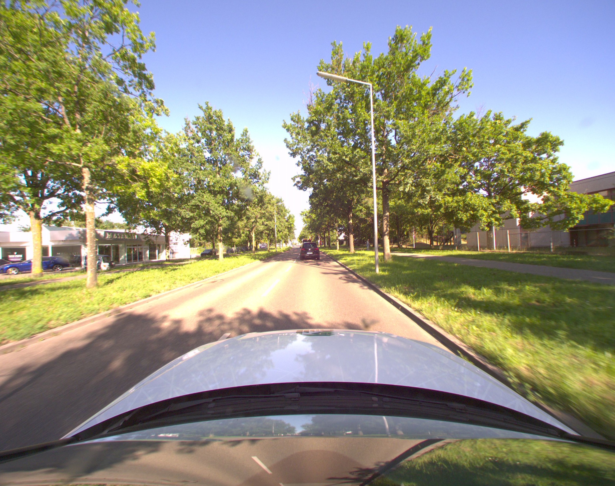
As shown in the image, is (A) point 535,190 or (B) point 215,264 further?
(A) point 535,190

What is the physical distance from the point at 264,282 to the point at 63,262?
102 ft

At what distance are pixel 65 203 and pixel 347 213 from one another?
23.0 m

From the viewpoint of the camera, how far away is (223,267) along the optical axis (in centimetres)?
1570

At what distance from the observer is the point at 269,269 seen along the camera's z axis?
14.4m

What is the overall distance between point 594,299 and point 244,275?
38.7ft

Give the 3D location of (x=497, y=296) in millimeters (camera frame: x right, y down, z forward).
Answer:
(4452, 1301, 5524)

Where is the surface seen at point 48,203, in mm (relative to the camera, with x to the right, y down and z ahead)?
(-15805, -2238, 13807)

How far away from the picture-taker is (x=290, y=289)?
7691mm

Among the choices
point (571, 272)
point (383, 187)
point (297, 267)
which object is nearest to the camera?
point (571, 272)

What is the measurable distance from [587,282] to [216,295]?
10.6 m

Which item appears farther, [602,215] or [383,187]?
[602,215]

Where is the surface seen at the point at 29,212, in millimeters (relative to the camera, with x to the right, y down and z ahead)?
(-17086, -1719, 13908)

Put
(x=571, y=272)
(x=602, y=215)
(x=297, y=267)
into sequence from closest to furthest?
(x=571, y=272), (x=297, y=267), (x=602, y=215)

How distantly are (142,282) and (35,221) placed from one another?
10547 mm

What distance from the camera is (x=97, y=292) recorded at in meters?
7.02

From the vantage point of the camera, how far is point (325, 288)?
7.85m

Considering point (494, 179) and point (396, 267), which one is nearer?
point (396, 267)

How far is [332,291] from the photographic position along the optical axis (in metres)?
7.27

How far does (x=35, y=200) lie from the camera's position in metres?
13.7

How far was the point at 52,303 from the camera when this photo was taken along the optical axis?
6397mm

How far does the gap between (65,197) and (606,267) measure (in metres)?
28.6

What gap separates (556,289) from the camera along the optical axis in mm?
5719
